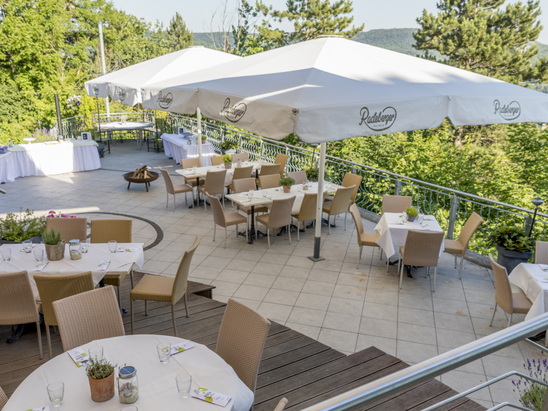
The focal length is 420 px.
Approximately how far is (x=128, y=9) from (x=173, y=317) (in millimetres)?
36873

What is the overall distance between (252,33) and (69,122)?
1691 centimetres

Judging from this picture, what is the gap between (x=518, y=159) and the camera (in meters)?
18.8

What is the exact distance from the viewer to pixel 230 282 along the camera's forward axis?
5.76 meters

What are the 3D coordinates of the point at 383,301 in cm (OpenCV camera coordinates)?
(138, 121, 548)

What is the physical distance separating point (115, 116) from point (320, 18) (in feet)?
55.3

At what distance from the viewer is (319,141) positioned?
3.78 metres

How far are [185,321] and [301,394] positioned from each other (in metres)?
1.58

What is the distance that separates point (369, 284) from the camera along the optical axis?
5898 mm

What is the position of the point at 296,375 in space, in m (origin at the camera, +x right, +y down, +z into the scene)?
(0.19, 1.49, 3.73)

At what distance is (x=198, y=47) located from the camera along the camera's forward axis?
8.68 meters

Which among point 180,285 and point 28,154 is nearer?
point 180,285

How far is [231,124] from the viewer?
177 inches

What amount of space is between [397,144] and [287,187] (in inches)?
737

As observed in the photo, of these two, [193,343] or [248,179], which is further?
[248,179]

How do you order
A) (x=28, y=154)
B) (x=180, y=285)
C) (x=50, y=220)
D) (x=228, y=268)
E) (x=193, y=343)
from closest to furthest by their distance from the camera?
(x=193, y=343), (x=180, y=285), (x=50, y=220), (x=228, y=268), (x=28, y=154)

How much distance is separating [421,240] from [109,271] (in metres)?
3.80

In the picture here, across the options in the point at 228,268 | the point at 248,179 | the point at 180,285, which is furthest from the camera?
the point at 248,179

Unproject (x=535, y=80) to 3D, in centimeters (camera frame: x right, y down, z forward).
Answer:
(1486, -715, 2545)

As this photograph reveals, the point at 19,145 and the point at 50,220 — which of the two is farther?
the point at 19,145

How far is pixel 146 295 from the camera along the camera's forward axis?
433 centimetres

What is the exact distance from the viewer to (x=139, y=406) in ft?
7.69

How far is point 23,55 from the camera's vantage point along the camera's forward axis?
20533 mm
